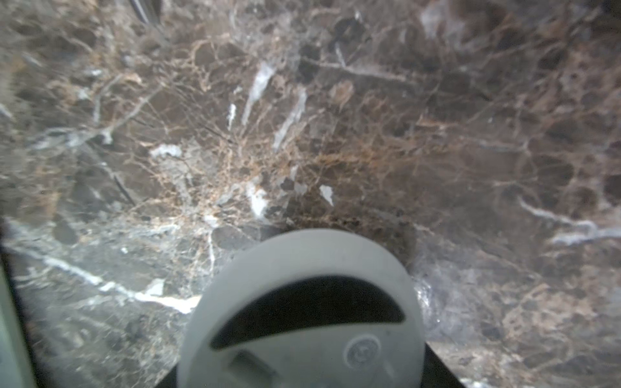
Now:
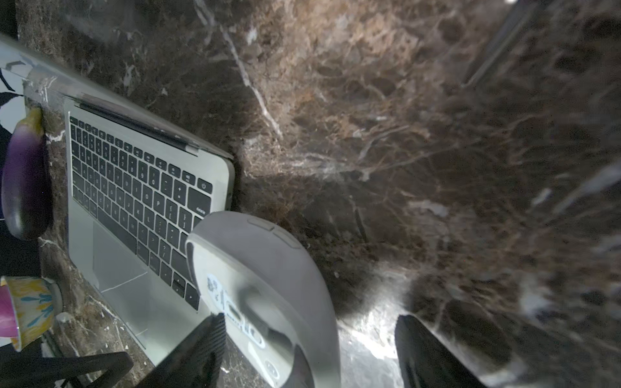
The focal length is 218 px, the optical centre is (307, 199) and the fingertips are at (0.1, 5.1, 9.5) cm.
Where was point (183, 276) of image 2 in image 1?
out of view
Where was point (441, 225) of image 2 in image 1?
[181, 164]
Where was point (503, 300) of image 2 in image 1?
[242, 213]
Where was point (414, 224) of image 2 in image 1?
[162, 171]
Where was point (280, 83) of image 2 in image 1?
out of view
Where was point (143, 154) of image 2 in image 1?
out of view
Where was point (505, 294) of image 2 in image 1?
[242, 207]
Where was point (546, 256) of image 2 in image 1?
[253, 163]
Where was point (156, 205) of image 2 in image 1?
out of view
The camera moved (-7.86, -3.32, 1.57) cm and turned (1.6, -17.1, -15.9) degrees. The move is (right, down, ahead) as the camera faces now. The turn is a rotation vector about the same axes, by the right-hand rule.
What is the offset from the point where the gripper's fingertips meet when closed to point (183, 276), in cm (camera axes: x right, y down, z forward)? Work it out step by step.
In image 1: out of view, so can't triangulate
Estimated depth ≈ 18.1 cm
Right of the camera ≈ -10.3 cm
Down from the camera ≈ 5.9 cm
From the fingertips = (right, down, depth) − fingertips = (-10.3, 5.9, 18.1) − (0.1, 5.1, 9.5) = (-10.4, 0.8, 8.6) cm
If I closed now, would that point be between the fingertips? no
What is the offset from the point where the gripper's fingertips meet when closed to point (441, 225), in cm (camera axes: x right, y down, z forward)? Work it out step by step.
In image 1: (181, 164)
Lens distortion: small
Without the rotation = (181, 164) rotated by (-1.6, 17.1, 15.9) degrees = (268, 152)
Parallax in x = 268 − 441 = -173 px
Pixels from centre = 268 − 307 = -39 px
Depth = (focal length × move right − pixels from centre × move ahead) ÷ parallax = (218 × (-7.86) − (-39) × 1.57) ÷ (-173) = (-1713.48 − (-61.23)) ÷ (-173) = -1652.25 ÷ (-173) = 9.6 cm
Right of the camera = (x − centre x) × depth ÷ focal length = (441 − 307) × 9.6 ÷ 218 = 5.9 cm
Down from the camera = (y − centre y) × depth ÷ focal length = (225 − 199) × 9.6 ÷ 218 = 1.1 cm
From the fingertips = (right, down, depth) − fingertips = (5.9, 1.1, 9.6) − (0.1, 5.1, 9.5) = (5.8, -4.0, 0.1) cm
If I closed now, would that point be between the fingertips? no
